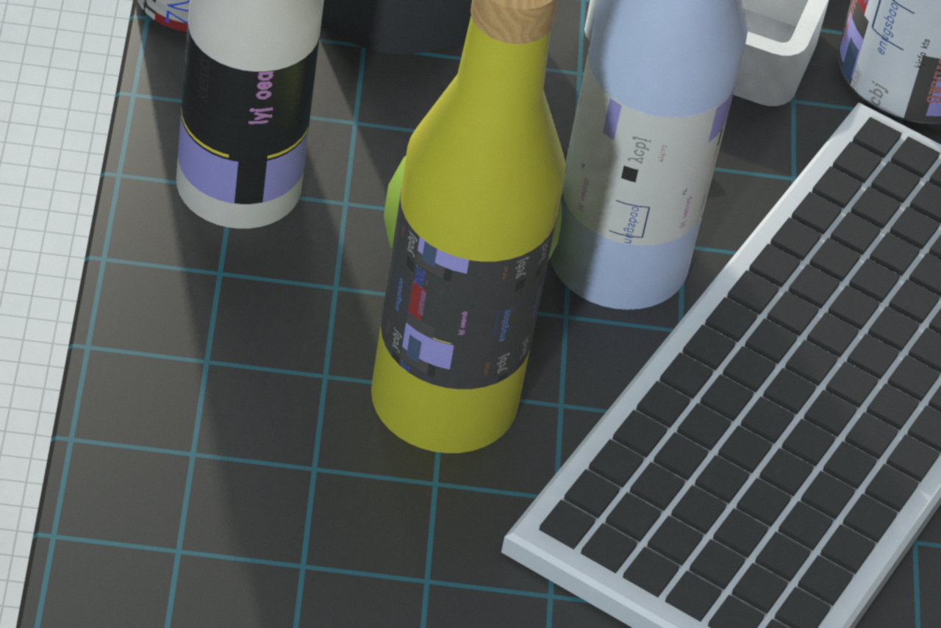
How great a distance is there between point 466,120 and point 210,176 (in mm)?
197

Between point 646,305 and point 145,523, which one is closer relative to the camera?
point 145,523

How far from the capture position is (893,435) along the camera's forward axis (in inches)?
52.73

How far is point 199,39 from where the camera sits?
1.326m

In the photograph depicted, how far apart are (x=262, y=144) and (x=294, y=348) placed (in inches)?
3.31

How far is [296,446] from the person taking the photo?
1.321 metres

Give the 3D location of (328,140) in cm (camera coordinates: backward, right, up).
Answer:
(-143.4, -6.1, 7.5)

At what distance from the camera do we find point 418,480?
1.317 meters

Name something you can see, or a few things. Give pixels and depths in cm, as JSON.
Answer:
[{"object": "keyboard", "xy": [773, 416], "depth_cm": 133.8}]

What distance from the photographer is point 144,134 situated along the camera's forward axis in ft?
4.668

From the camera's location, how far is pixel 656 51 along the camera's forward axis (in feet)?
4.208

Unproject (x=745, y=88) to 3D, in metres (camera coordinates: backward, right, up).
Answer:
(-1.477, 0.122, 0.100)

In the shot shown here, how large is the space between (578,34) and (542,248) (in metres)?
0.261

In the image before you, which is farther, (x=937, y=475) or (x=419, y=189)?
(x=937, y=475)

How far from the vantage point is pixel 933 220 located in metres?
1.422

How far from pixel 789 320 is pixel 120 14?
1.380m

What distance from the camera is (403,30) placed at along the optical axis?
1463 mm
